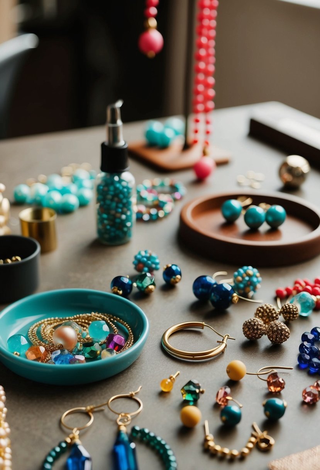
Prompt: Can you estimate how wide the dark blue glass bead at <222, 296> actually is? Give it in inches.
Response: Approximately 0.6 inches.

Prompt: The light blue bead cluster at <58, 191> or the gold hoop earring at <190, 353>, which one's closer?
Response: I'd say the gold hoop earring.

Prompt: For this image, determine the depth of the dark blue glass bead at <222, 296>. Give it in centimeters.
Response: Roughly 51.6 centimeters from the viewpoint.

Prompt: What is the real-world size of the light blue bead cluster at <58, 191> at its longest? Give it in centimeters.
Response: Probably 5.9 centimeters.

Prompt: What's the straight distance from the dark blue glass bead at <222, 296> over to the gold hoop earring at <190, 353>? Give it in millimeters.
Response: Roughly 51 millimeters.

